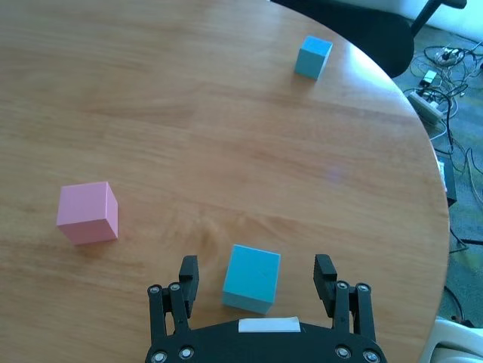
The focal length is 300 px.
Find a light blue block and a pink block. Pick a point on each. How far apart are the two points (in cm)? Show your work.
Light blue block: at (252, 278), depth ≈ 17.2 cm
Pink block: at (88, 213), depth ≈ 18.9 cm
Difference across the image ≈ 11.0 cm
Depth difference = 18.9 - 17.2 = 1.7 cm
Total distance = √(difference across the image² + depth difference²) = √(11.0² + 1.7²) = 11.1 cm
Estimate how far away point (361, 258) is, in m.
0.22
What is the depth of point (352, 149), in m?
0.28
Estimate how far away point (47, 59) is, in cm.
32.4
